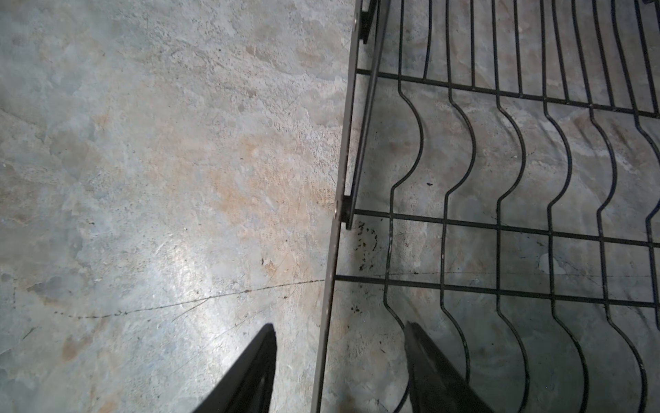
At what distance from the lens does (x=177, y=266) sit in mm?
151

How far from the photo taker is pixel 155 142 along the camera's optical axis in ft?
0.533

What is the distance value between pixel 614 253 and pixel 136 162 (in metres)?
0.346

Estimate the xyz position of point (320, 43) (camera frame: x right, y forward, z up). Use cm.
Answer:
(-1.5, 18.5, 11.9)

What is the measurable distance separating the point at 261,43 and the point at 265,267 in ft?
0.522

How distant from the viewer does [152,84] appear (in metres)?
0.169

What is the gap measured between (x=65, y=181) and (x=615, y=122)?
0.405 meters

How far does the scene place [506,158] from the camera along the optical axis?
175 millimetres

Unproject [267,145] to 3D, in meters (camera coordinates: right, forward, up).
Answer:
(-0.052, 0.168, 0.039)

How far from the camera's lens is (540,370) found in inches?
6.12

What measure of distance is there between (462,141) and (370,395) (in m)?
0.176

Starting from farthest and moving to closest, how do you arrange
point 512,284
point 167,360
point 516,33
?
point 516,33 → point 512,284 → point 167,360

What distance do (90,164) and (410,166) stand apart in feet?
0.726

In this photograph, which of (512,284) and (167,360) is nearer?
(167,360)

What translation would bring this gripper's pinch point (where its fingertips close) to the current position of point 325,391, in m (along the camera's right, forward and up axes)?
(-0.007, 0.051, -0.059)

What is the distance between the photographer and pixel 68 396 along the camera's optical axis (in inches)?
5.32

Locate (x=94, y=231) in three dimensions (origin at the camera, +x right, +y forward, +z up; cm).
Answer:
(-15.9, 15.0, -1.7)

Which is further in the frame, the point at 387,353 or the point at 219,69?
the point at 219,69

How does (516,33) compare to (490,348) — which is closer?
(490,348)

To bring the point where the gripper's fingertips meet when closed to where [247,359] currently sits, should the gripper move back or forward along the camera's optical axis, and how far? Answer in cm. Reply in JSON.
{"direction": "back", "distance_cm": 2.2}

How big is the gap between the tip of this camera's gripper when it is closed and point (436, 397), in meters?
0.040

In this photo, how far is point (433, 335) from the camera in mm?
154

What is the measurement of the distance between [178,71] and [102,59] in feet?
0.176

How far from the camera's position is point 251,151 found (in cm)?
16.6

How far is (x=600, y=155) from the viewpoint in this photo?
0.591 ft

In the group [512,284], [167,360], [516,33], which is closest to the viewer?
[167,360]

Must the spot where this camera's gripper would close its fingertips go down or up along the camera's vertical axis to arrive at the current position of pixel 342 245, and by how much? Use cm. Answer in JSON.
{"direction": "up", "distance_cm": 2.3}
